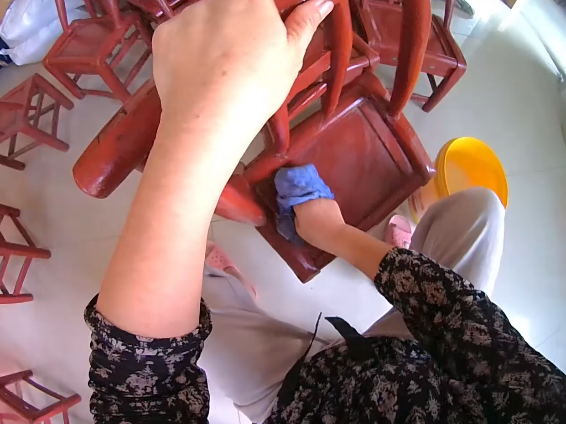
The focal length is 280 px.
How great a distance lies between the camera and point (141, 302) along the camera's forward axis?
138 mm

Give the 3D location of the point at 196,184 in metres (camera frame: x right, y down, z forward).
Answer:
(-0.042, -0.013, 0.132)

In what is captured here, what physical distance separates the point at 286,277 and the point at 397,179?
0.483 meters

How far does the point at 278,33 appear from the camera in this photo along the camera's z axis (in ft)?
0.418

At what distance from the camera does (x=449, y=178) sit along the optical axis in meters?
0.635

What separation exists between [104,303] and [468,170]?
80.4cm

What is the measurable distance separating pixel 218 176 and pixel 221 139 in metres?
0.020

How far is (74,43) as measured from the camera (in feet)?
2.455

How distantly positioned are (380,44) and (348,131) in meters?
0.375

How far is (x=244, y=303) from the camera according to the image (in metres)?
0.491

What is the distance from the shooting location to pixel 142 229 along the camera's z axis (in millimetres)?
132

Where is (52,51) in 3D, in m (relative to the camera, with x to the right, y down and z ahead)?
(-0.872, -0.664, 0.687)

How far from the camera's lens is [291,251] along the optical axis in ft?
1.813

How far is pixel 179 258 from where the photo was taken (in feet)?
0.468

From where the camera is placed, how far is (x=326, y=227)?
440 mm

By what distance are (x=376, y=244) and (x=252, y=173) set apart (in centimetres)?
24.9

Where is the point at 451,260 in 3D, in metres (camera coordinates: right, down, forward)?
(0.290, 0.077, 0.410)
